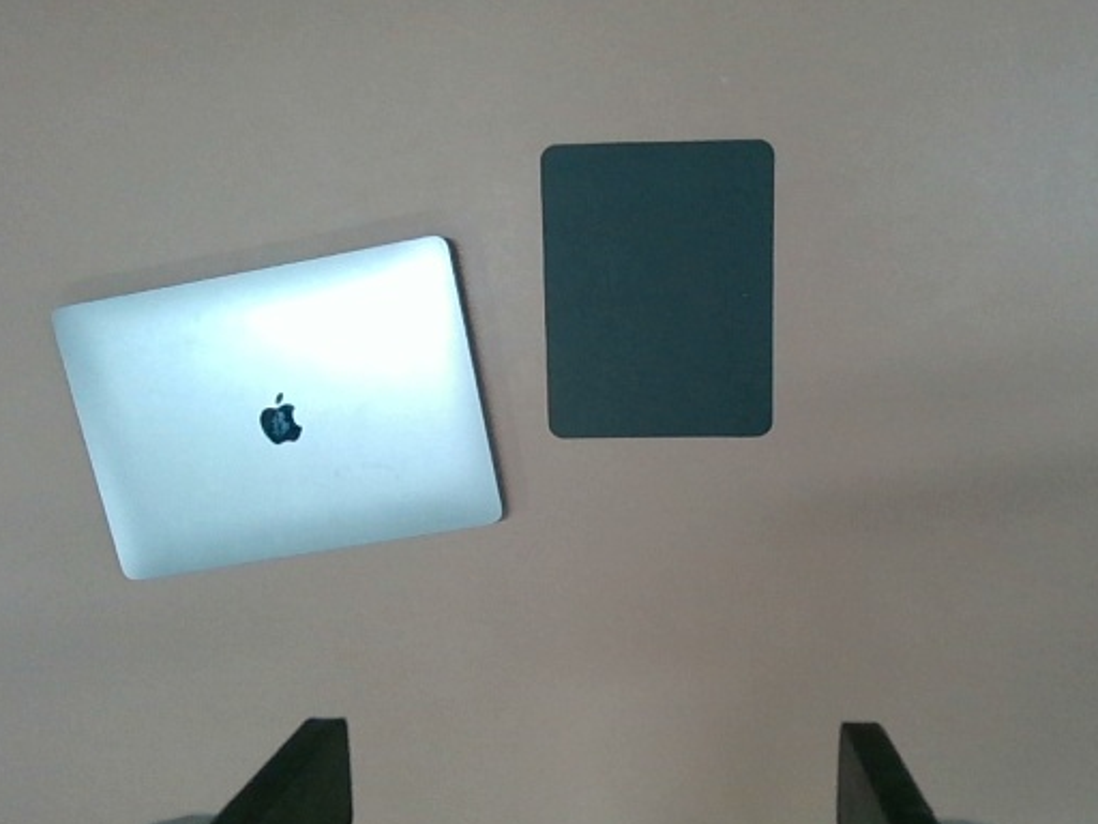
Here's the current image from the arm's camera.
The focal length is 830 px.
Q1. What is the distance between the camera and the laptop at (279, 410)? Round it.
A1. 24in.

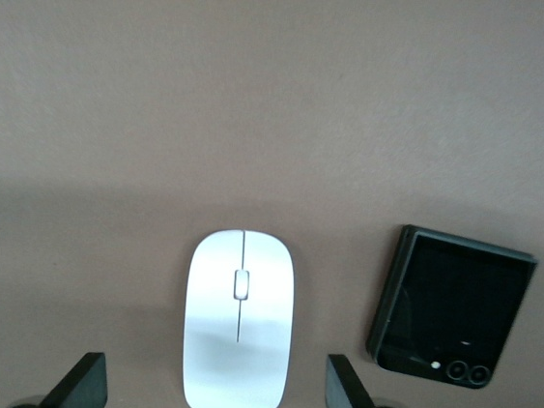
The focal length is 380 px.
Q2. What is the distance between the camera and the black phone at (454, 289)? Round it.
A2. 8in.

